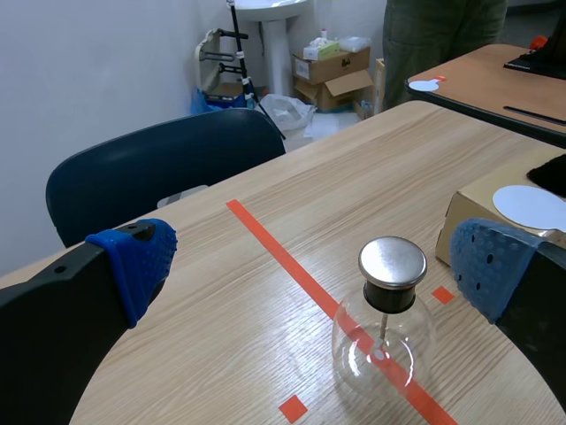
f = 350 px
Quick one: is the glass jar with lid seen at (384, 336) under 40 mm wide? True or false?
false

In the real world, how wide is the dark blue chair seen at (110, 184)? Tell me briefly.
About 130 mm.

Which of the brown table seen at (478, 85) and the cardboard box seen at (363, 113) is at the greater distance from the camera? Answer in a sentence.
I think the cardboard box.

